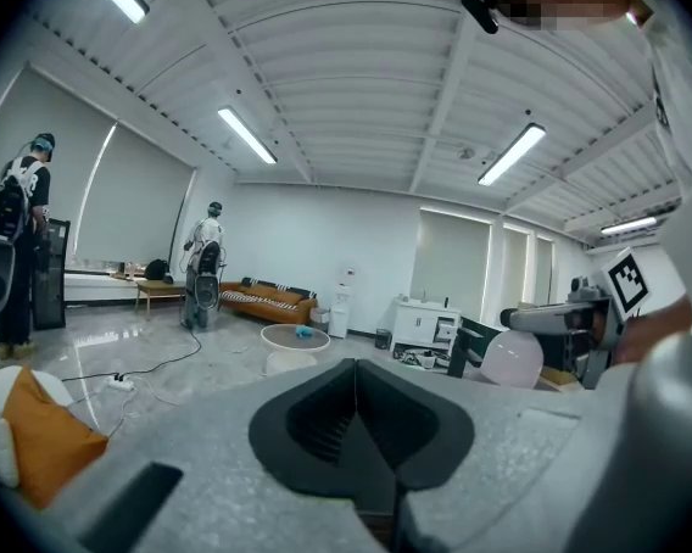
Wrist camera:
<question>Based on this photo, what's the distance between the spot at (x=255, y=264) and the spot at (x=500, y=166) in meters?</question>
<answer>4.49 m</answer>
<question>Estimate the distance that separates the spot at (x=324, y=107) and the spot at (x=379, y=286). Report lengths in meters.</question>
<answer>2.89 m</answer>
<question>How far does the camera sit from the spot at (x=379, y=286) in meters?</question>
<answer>3.35 m</answer>
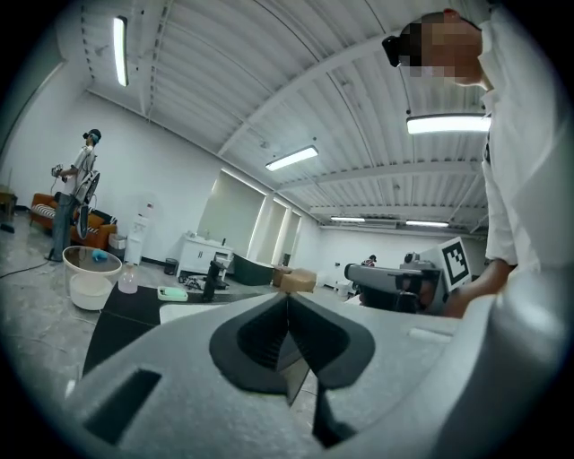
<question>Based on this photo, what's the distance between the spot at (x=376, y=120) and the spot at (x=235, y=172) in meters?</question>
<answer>3.33 m</answer>
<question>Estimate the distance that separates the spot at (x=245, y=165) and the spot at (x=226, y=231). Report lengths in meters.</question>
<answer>1.84 m</answer>
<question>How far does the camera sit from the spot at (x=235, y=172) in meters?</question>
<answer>3.41 m</answer>
